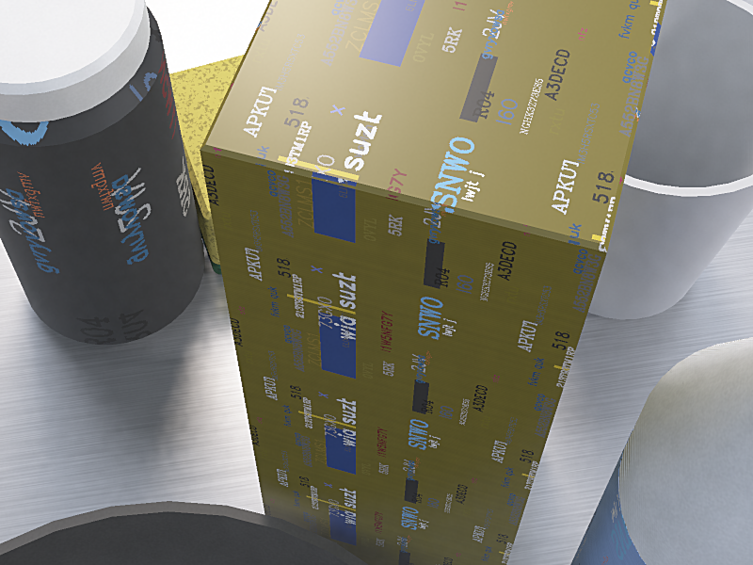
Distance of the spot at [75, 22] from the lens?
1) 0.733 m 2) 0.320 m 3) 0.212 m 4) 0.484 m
2) 0.320 m

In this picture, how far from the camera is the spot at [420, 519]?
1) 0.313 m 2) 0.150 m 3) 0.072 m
1) 0.313 m

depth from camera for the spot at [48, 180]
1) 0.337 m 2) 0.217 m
1) 0.337 m

